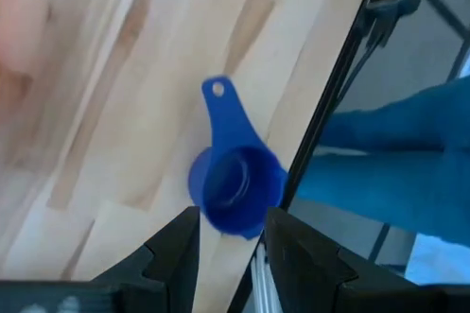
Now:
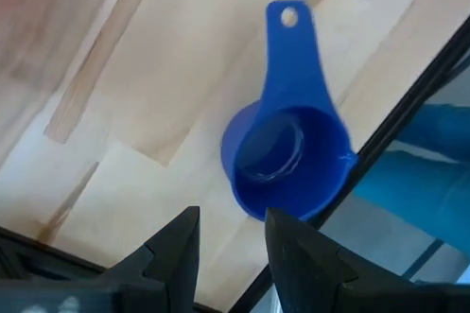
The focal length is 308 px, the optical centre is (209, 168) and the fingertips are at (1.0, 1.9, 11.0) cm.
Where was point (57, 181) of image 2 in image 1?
[61, 242]
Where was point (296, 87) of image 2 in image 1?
[234, 133]
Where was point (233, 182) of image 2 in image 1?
[204, 210]
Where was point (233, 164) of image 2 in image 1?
[202, 197]
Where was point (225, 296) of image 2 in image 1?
[217, 308]
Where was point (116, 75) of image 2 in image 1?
[98, 150]
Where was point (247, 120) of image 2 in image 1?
[205, 162]
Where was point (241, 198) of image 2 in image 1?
[213, 221]
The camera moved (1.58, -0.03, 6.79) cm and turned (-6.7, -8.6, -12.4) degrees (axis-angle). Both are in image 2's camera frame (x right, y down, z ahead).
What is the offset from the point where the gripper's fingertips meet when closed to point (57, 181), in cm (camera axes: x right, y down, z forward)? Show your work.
Match in image 1: (61, 242)
Lens distortion: small
Without the rotation = (61, 242) rotated by (6.7, 8.6, 12.4) degrees = (108, 176)
Shift in x = 108 − 57 = 51 px
Pixels from centre = 108 − 209 = -101 px
Depth = (focal length × move right − pixels from centre × move ahead) / shift = (308 × 1.58 − (-101) × 6.79) / 51 = (486.64 − (-685.79)) / 51 = 1172.43 / 51 = 23.0 cm
Right of the camera = (x − centre x) × depth / focal length = (57 − 209) × 23.0 / 308 = -11.4 cm
Down from the camera = (y − centre y) × depth / focal length = (181 − 168) × 23.0 / 308 = 1.0 cm
Offset = (right, down, depth) − fingertips = (-11.4, 1.0, 23.0) − (1.0, 1.9, 11.0) = (-12.4, -0.9, 12.0) cm
Is that point where the fingertips would close? no
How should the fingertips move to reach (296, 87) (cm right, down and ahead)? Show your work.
Match in image 1: (234, 133)
Lens distortion: small, but the parallax is too slight for a reliable depth
Depth ≈ 18.6 cm
Right of the camera = (x − centre x) × depth / focal length = (296 − 209) × 18.6 / 308 = 5.3 cm
Down from the camera = (y − centre y) × depth / focal length = (87 − 168) × 18.6 / 308 = -4.9 cm
Offset = (right, down, depth) − fingertips = (5.3, -4.9, 18.6) − (1.0, 1.9, 11.0) = (4.3, -6.8, 7.6) cm
Is that point where the fingertips would close? no
